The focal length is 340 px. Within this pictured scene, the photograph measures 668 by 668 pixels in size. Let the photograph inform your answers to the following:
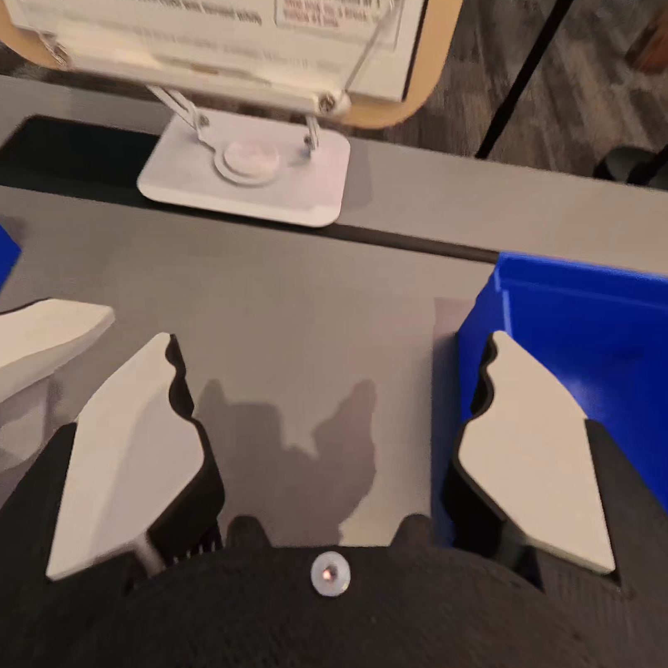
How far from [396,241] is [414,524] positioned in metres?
0.349

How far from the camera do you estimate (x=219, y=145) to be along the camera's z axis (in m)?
0.405

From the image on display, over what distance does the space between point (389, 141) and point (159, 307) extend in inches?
63.56

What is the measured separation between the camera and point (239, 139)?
41.4cm

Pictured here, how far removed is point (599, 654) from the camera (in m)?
0.044

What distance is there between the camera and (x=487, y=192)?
0.424 m

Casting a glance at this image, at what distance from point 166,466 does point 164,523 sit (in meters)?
0.013

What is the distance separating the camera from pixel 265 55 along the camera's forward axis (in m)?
0.238

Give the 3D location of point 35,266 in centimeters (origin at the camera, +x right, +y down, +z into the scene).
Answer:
(-28.4, -6.4, 32.2)

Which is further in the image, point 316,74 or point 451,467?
point 316,74

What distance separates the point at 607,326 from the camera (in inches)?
11.72

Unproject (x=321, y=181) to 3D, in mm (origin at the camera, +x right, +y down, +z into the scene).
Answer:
(-15, -181, 401)

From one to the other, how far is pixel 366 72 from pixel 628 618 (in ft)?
0.975

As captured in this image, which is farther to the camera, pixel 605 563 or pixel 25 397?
pixel 25 397

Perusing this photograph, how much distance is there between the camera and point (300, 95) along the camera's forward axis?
0.240m

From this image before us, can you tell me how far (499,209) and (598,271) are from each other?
0.197 meters

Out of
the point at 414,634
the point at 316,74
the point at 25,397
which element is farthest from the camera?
the point at 316,74

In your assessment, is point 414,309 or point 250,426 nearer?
point 250,426

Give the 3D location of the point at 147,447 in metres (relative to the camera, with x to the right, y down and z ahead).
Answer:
(-0.042, 0.025, 0.075)

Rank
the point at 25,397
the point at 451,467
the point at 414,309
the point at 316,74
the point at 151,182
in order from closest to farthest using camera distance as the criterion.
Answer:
the point at 451,467
the point at 25,397
the point at 316,74
the point at 414,309
the point at 151,182

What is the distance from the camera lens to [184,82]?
0.240 metres

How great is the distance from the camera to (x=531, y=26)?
2.259 metres

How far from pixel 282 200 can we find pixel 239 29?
16.2 centimetres
